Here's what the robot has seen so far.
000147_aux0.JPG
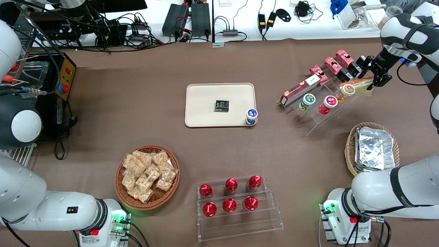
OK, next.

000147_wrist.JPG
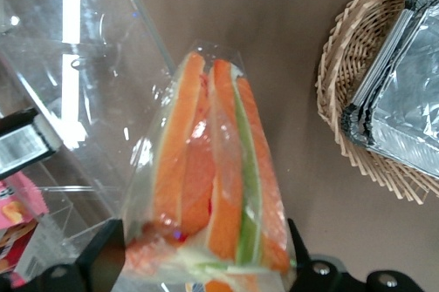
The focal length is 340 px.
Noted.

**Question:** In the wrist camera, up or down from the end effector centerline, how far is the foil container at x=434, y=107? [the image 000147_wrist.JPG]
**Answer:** Roughly 34 millimetres up.

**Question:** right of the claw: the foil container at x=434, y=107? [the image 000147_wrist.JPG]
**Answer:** yes

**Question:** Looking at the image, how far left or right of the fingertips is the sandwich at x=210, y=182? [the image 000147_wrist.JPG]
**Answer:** Roughly 5 millimetres right for the sandwich at x=210, y=182.

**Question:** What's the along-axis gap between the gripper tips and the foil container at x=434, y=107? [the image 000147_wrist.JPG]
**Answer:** About 201 millimetres.

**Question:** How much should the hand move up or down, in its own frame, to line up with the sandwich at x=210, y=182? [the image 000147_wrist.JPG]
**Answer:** 32 millimetres up.

